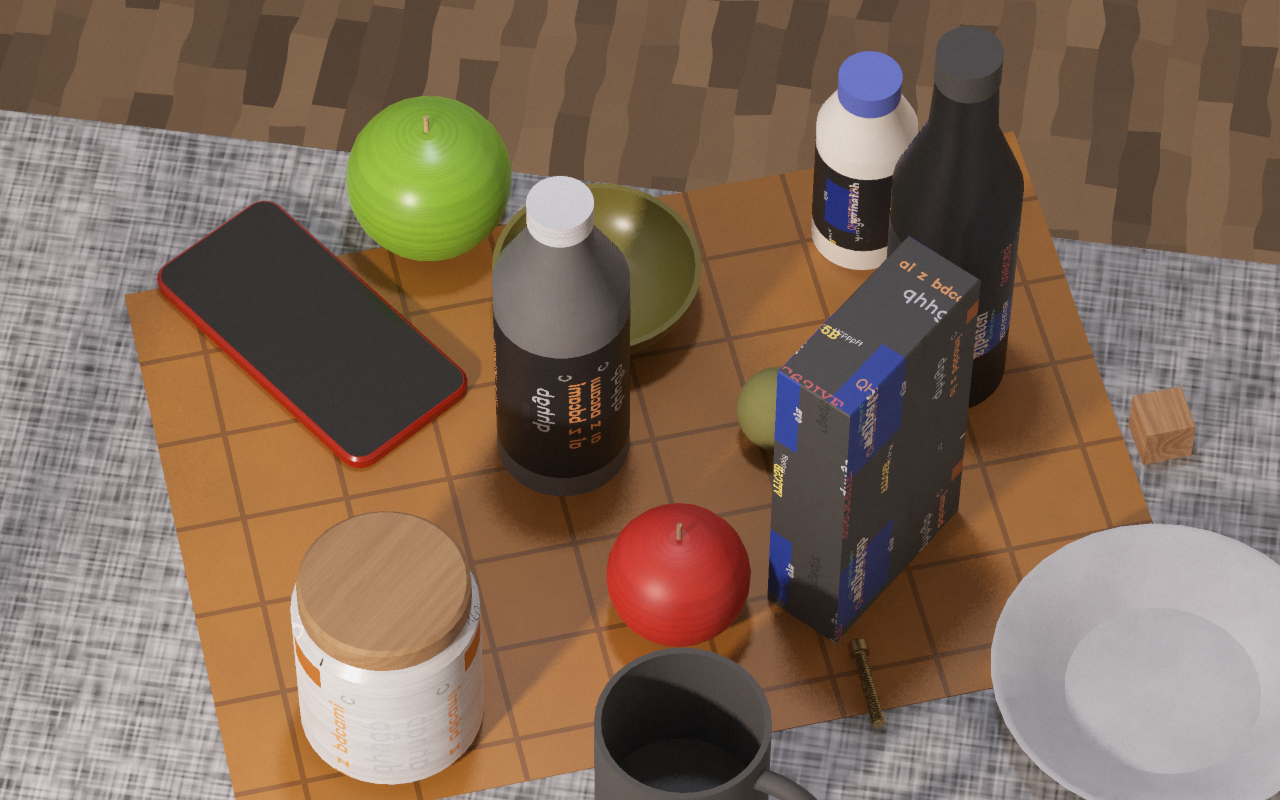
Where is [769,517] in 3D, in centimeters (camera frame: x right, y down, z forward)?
(6.0, 5.5, 234.7)

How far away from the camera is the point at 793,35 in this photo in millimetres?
3399

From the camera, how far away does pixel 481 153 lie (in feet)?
7.840

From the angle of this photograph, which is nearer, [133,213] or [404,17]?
[133,213]

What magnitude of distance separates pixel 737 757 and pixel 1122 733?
175 mm

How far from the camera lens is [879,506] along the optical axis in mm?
2254

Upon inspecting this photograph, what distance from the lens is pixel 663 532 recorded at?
2270mm

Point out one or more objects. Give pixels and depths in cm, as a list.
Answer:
- jar (388, 648): 217.6 cm
- bottle (966, 190): 225.7 cm

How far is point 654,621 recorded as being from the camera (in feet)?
7.443

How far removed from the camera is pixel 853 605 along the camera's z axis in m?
2.298

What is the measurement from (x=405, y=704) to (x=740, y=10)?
128.5 cm

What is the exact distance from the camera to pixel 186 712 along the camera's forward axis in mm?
2284

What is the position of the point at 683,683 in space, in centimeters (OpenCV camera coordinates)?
(1.9, 12.6, 223.4)

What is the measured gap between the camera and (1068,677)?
2292mm

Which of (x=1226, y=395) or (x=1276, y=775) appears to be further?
(x=1226, y=395)

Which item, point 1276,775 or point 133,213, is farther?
point 133,213

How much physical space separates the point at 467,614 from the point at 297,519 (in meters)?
0.175

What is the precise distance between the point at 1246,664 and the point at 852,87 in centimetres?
32.4
